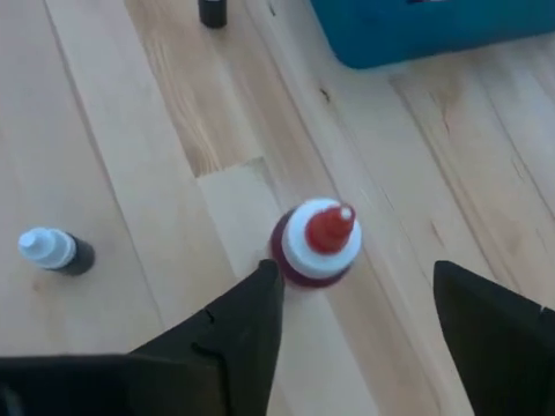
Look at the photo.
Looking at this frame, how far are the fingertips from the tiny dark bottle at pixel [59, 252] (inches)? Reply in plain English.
My estimate: 5.5 inches.
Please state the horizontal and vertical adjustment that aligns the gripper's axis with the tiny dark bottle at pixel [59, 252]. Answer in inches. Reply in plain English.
The gripper should go 5.1 inches left and 0.8 inches down.
